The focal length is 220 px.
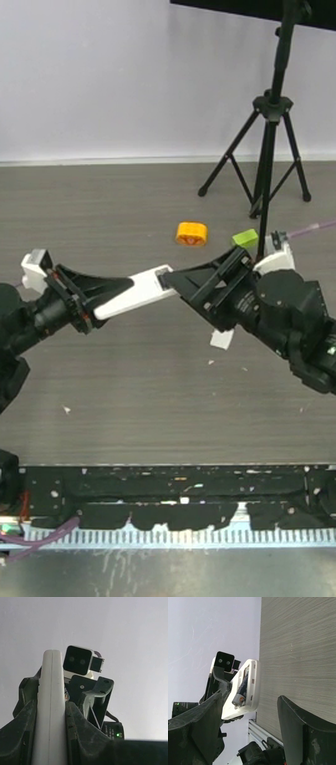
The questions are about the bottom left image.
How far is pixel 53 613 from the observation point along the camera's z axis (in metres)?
0.781

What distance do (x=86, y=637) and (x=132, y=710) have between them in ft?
1.193

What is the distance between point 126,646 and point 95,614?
0.174 m

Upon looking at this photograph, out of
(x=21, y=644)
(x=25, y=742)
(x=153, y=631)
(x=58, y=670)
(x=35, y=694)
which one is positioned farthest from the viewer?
(x=153, y=631)

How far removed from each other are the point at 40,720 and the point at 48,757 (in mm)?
23

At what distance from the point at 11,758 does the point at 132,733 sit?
3.165 feet

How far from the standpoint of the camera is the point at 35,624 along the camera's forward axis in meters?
0.774

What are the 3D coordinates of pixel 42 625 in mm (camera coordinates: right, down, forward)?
(-150, -203, 781)

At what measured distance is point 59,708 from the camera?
120mm

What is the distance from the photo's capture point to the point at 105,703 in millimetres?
296

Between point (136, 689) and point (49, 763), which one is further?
point (136, 689)

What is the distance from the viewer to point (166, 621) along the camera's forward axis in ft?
2.932

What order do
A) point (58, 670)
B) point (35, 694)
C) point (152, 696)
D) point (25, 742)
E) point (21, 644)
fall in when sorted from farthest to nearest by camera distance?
point (152, 696) > point (21, 644) > point (35, 694) > point (58, 670) > point (25, 742)

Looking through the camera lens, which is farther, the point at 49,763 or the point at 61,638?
the point at 61,638

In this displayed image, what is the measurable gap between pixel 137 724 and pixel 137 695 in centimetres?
12.9

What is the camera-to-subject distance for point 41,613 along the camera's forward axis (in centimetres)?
77.0

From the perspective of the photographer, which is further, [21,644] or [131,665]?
[131,665]

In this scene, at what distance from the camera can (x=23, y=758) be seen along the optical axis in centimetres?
7.8

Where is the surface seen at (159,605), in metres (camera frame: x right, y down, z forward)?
(0.281, -0.286, 0.871)

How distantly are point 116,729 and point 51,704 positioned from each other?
10.00 inches

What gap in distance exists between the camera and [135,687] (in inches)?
36.58

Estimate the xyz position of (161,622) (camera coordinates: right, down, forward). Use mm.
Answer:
(295, -228, 889)

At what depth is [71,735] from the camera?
0.088m
